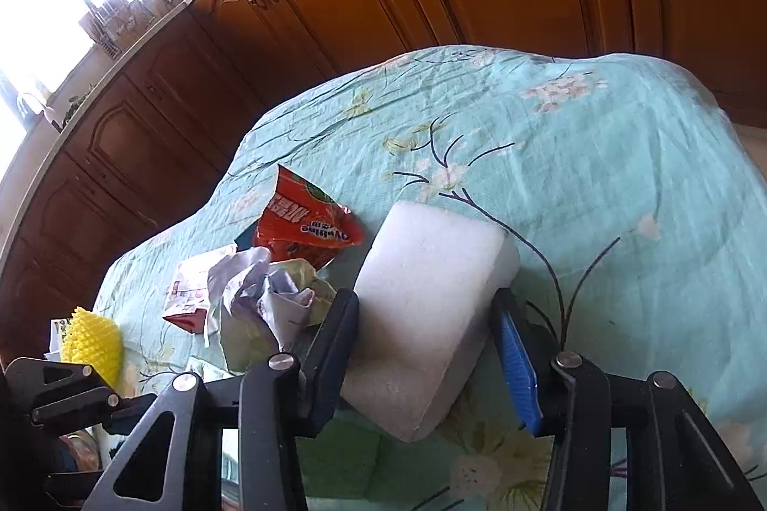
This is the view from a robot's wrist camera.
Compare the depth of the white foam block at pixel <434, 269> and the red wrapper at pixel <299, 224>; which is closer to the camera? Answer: The white foam block
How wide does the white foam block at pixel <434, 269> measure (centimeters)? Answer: Around 5.0 centimeters
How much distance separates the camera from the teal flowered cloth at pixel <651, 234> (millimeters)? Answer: Around 114 millimeters
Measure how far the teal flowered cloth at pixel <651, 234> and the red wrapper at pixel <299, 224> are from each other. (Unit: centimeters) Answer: Around 16.0 centimeters
